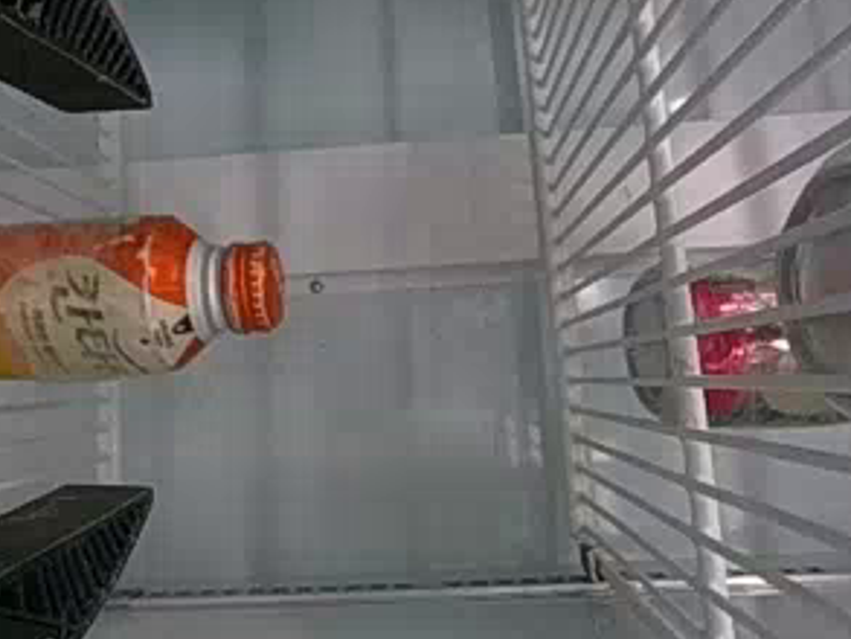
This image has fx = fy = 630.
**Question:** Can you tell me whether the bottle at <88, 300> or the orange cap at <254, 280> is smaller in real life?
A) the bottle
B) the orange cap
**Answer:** B)

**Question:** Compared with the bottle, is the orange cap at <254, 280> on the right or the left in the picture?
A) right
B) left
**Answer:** A)

